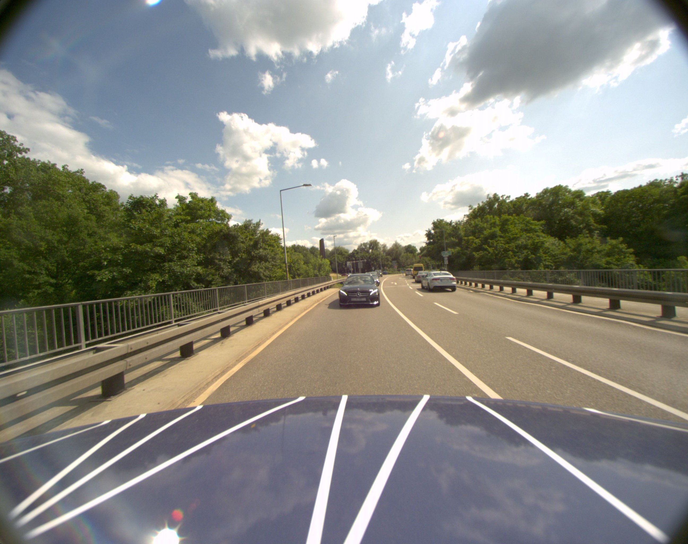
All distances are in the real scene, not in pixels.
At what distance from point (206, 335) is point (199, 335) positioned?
0.32 meters

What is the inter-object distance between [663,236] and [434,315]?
5758 centimetres

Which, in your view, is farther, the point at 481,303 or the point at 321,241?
the point at 321,241

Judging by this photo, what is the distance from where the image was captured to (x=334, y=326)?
7535mm

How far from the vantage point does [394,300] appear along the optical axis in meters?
13.6

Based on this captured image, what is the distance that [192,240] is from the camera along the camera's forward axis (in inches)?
674

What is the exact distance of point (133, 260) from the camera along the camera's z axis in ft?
46.8

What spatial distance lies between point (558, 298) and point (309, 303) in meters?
11.5

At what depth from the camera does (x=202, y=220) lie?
2069 centimetres

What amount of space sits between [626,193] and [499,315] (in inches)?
2536

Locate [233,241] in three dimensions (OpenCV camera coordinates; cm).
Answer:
(-817, -242, 1767)

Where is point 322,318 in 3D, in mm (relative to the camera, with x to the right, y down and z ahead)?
(-847, 1602, 8845)

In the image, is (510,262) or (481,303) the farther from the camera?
(510,262)

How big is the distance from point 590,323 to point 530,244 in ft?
108

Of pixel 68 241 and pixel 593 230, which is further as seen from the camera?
pixel 593 230

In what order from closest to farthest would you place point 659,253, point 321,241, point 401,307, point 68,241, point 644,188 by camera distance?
point 401,307
point 68,241
point 659,253
point 644,188
point 321,241

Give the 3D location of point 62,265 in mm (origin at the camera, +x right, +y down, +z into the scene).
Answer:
(-27226, -879, 23245)

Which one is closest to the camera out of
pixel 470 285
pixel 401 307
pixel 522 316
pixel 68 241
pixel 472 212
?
pixel 522 316

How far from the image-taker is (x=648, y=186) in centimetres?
4673

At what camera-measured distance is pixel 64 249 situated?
22180 millimetres

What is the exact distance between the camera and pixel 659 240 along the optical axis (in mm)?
39777

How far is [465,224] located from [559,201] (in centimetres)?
1898

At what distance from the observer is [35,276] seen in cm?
2046
